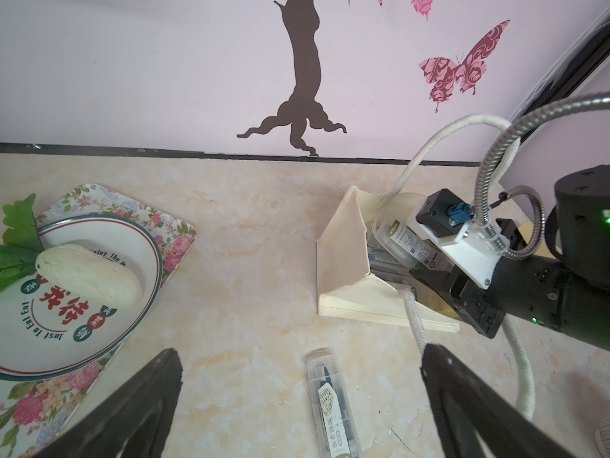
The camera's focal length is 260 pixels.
Prompt: Sharing only one half of the picture, right or left, which half would mostly leave out the plate seen at 30,334?
Response: right

Prompt: Someone sees this photo directly on a screen. Which half, left or right, should they look at to find the part of the plate seen at 30,334?
Response: left

